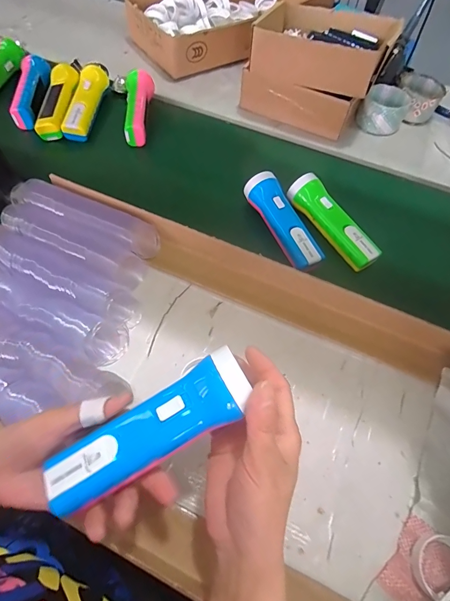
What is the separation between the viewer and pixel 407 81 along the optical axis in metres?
0.636

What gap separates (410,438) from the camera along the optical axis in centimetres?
37.3

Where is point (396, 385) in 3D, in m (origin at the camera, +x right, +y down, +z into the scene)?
(0.201, 0.099, 0.399)

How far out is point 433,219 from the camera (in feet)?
1.777

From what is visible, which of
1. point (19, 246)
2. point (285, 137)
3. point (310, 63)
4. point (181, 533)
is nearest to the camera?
point (181, 533)

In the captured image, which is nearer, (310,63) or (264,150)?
(310,63)

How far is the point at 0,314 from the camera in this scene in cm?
39.5

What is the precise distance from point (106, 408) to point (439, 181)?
0.616m

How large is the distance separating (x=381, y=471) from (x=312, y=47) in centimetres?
58.9

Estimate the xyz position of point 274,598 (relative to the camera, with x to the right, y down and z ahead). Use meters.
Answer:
(0.032, 0.195, 0.225)

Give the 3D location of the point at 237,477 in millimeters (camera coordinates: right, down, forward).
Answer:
(8, 119, 230)

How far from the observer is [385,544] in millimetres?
332

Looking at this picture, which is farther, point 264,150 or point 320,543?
point 264,150

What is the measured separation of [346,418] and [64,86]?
0.713m

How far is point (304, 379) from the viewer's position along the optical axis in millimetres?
406

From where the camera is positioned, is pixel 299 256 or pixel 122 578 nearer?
pixel 122 578

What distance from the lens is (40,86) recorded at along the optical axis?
0.616 metres

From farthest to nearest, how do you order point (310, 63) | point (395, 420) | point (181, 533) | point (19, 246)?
point (310, 63) → point (19, 246) → point (395, 420) → point (181, 533)

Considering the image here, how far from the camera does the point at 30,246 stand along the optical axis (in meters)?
0.443

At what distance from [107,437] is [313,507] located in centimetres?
23.0

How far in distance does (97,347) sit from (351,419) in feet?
0.998

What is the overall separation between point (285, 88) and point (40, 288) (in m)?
0.505

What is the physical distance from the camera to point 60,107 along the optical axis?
58.7cm
